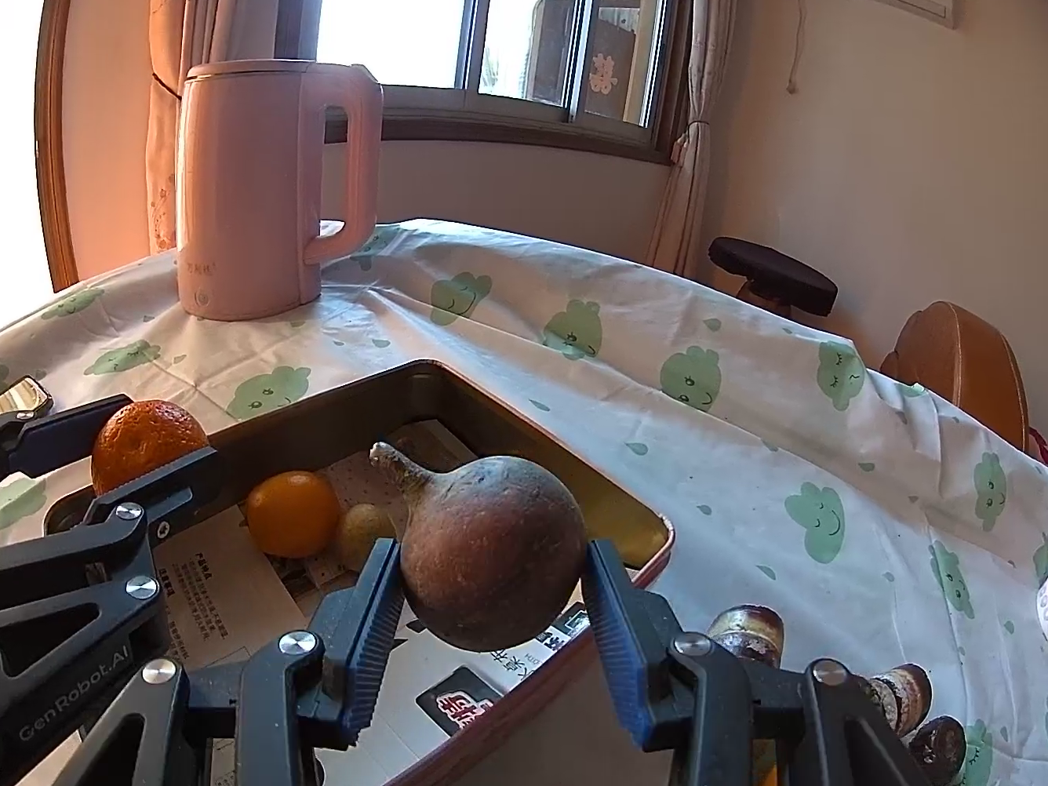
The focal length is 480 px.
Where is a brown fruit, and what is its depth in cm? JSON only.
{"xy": [495, 530], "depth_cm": 9.7}
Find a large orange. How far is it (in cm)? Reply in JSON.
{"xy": [147, 434], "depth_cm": 12.6}
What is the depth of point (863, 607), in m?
0.18
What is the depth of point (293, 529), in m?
0.17
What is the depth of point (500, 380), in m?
0.30
